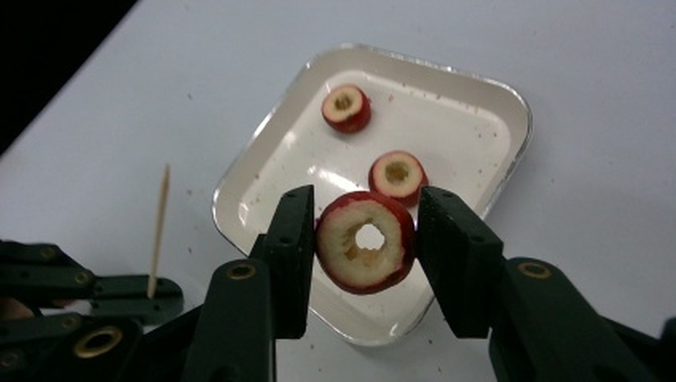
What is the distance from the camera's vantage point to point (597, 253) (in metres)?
0.15

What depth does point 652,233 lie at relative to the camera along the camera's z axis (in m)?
0.15

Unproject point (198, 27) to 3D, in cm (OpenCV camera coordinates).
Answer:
(-14.2, -16.7, 35.2)

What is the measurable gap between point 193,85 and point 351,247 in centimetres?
28.8

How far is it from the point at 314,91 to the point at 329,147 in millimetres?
50

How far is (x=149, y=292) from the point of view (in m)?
0.18

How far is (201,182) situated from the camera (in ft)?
0.86

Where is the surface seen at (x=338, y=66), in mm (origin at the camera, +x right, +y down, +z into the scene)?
(1, -87, 243)

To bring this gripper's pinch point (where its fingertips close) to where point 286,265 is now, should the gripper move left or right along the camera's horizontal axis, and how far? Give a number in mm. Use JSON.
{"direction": "left", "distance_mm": 19}

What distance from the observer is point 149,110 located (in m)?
0.33

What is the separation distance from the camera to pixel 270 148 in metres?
0.24

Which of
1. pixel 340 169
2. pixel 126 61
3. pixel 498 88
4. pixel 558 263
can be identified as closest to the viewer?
pixel 558 263

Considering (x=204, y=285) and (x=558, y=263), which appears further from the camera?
(x=204, y=285)

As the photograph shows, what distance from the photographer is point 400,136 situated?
0.21 meters

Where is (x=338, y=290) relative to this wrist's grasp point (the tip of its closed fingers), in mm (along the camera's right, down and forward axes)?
(-8, 47, 73)

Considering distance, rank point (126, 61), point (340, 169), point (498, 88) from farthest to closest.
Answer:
point (126, 61)
point (340, 169)
point (498, 88)

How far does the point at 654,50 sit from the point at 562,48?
4.0cm

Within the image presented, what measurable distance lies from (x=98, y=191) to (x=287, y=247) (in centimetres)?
31.2

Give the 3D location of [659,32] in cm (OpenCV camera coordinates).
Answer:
(16.5, -8.1, 17.7)

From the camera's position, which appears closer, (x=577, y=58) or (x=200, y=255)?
(x=577, y=58)

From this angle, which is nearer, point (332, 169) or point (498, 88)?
point (498, 88)

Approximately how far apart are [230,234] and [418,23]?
191mm

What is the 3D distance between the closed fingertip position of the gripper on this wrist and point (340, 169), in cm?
10.3

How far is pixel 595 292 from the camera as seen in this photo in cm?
14.5

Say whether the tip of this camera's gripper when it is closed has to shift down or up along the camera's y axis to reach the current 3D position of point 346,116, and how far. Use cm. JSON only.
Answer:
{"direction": "up", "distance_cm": 5.0}

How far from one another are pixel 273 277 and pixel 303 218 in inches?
0.66

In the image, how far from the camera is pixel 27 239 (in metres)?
0.32
